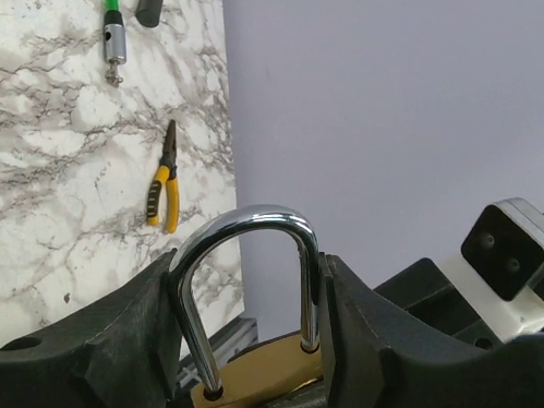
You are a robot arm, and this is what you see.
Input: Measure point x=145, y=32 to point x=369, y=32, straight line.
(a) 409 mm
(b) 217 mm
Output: (a) 409 mm
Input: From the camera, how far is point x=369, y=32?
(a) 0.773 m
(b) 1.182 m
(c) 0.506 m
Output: (a) 0.773 m
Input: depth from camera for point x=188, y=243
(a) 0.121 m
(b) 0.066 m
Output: (a) 0.121 m
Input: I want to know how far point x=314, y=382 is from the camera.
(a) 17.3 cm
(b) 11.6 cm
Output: (a) 17.3 cm
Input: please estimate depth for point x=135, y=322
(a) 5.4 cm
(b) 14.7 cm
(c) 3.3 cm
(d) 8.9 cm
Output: (d) 8.9 cm
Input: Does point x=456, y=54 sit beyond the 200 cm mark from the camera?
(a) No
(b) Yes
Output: (a) No
